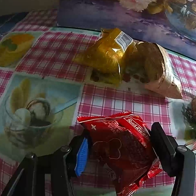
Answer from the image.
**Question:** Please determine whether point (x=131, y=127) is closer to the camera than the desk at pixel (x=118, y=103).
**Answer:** yep

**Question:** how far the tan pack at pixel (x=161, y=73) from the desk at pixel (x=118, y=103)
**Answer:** 3 inches

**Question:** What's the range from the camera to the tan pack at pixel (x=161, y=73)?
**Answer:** 5 inches

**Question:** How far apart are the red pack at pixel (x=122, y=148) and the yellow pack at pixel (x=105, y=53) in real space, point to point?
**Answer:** 4 inches

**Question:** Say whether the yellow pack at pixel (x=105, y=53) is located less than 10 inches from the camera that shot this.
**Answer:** yep

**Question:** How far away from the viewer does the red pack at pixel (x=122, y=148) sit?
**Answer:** 3 inches

